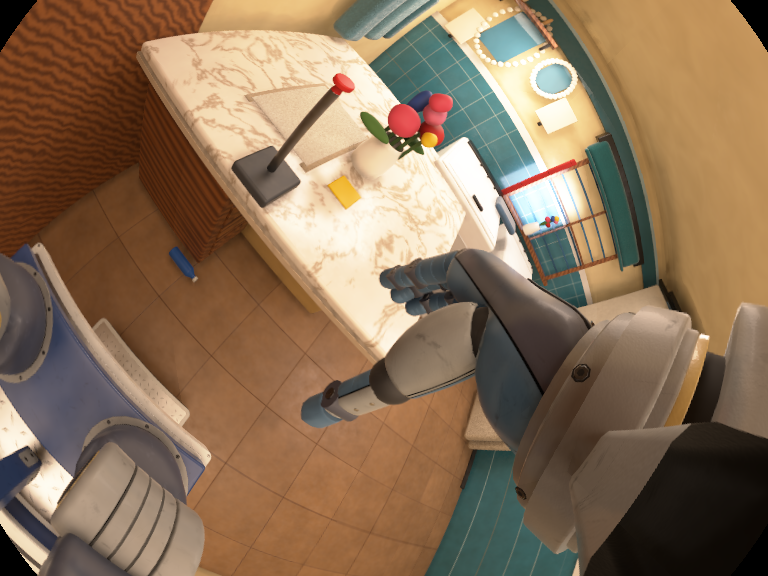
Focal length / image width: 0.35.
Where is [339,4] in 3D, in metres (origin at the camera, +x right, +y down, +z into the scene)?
(-0.280, -1.785, 1.021)

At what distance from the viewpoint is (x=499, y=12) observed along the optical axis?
4.476ft

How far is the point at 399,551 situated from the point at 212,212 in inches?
109.55

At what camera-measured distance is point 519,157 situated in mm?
2295

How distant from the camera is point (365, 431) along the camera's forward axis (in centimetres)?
176.0

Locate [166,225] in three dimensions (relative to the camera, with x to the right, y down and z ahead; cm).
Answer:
(-121.9, -35.0, 115.2)

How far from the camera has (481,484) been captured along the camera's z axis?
2.260 m

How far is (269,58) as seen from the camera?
31.72 inches

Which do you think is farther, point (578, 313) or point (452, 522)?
point (452, 522)

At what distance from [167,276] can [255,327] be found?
1.933 ft

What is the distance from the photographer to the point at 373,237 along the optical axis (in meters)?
0.975

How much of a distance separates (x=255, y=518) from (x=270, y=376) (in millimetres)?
896

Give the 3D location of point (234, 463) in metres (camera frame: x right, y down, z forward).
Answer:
(-0.805, 0.945, 1.093)

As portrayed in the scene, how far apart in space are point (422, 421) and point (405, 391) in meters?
2.424

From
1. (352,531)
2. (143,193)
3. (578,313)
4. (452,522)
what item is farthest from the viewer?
(452,522)

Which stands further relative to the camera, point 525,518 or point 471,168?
point 471,168

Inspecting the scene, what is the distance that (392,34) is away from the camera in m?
1.382

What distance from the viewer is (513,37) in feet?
4.928

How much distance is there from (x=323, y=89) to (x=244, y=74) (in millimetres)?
393

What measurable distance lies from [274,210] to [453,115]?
8.001ft

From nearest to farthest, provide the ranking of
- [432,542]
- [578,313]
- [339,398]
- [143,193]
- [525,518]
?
1. [525,518]
2. [578,313]
3. [339,398]
4. [143,193]
5. [432,542]

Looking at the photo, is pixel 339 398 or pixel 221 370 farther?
pixel 221 370

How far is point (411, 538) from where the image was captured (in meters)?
1.693
